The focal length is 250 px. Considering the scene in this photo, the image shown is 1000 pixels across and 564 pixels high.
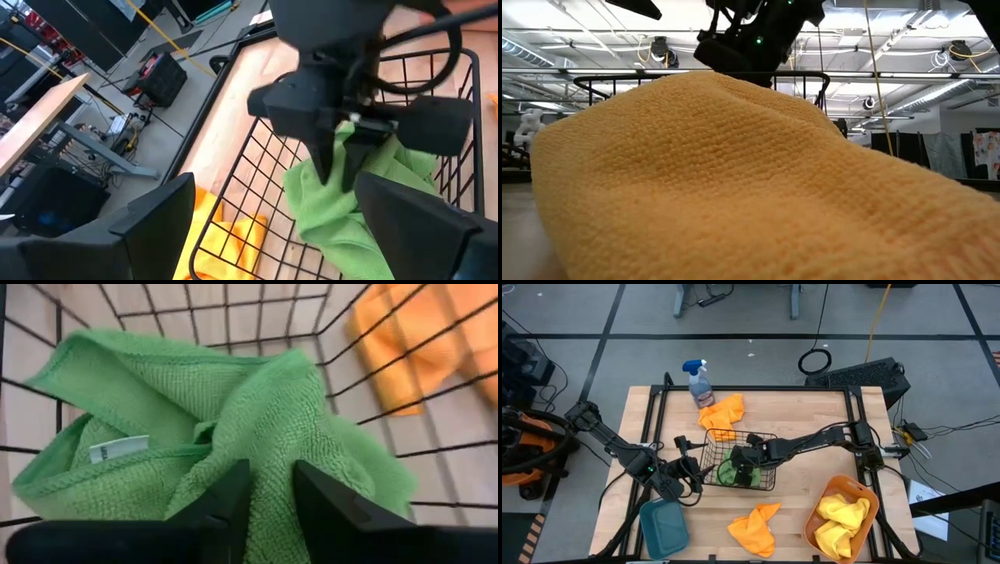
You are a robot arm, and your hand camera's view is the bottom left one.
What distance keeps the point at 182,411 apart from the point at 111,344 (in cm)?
4.4

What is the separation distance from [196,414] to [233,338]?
114 millimetres

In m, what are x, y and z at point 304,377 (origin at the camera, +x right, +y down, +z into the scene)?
(0.022, -0.020, 0.105)

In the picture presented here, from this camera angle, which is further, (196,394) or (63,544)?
(196,394)

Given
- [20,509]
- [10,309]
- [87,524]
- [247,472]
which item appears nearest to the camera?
[87,524]

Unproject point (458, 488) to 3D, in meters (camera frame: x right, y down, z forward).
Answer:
(0.159, 0.048, 0.190)

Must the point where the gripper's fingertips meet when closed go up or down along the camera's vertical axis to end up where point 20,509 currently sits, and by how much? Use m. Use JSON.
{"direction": "down", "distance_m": 0.037}

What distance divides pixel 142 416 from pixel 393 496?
121mm

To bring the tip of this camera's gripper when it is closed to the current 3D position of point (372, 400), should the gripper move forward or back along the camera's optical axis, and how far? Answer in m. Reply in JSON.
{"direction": "forward", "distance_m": 0.092}

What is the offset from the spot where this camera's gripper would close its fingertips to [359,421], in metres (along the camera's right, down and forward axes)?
(0.074, -0.021, 0.087)

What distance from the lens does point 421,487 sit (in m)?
0.19

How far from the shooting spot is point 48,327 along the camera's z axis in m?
0.20

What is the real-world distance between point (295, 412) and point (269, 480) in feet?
0.09

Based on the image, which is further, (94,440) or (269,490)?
(94,440)

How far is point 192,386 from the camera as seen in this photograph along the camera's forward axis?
0.11 meters

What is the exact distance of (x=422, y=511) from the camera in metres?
0.18

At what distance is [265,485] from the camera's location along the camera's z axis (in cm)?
9.0

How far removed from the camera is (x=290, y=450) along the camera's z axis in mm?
95

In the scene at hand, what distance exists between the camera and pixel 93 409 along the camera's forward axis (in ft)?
0.38

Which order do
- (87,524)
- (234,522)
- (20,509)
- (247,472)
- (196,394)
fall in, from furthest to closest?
(20,509) > (196,394) > (247,472) > (234,522) > (87,524)

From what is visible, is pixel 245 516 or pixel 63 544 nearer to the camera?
pixel 63 544

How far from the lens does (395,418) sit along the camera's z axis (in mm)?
199

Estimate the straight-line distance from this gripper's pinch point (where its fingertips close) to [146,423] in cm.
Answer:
6.3

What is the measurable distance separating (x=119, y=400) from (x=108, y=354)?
2.2 cm

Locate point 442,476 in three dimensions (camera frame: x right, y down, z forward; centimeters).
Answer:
(14.7, 3.9, 19.1)

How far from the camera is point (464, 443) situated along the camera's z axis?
199mm

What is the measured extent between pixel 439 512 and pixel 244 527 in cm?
18.1
